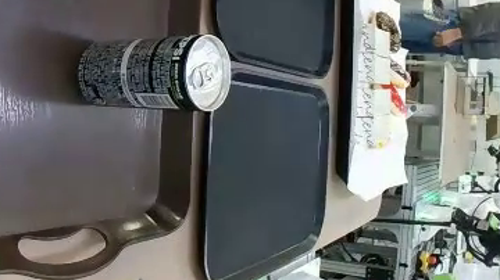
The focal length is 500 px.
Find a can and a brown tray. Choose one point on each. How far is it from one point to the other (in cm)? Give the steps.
Can: pixel (182, 71), depth: about 31.3 cm
Brown tray: pixel (7, 161), depth: about 32.5 cm
Difference in the image plane: about 14.4 cm
Depth difference = 32.5 - 31.3 = 1.2 cm
Distance = sqrt(difference in the image plane^2 + depth difference^2) = sqrt(14.4^2 + 1.2^2) = 14.4 cm
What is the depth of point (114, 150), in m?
0.420
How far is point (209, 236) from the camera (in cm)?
54.0
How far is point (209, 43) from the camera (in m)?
0.332
